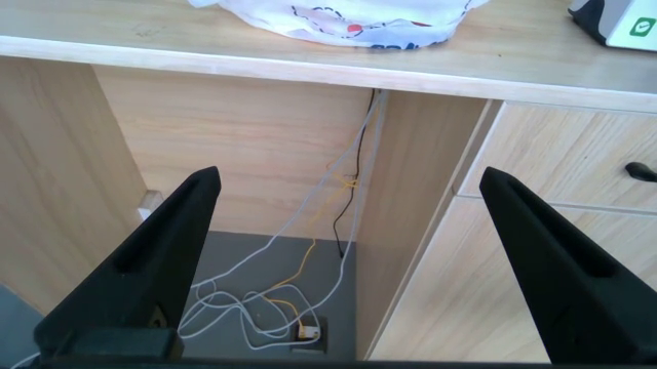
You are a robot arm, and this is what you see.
Tell me which of the spot at (223, 54) and the spot at (430, 203) is more distant from the lens.
The spot at (430, 203).
If I'm looking through this camera, how far away is the spot at (303, 246)? Roughly is fine.
123 centimetres.
Say how much deeper the spot at (262, 180) sits than the spot at (557, 108). Roughly is fine.
76 centimetres.
What's the camera's distance to the spot at (75, 84)? Roughly is fine.
78 centimetres.
camera to the spot at (541, 57) distance pls
Roughly is fine.
33 centimetres.
Straight-line distance, the spot at (541, 57) to the spot at (303, 246)? Roughly is fine.
100 centimetres.
How far apart, point to point, are the spot at (223, 54) and the spot at (557, 108)? Roughly is fine.
30 centimetres.
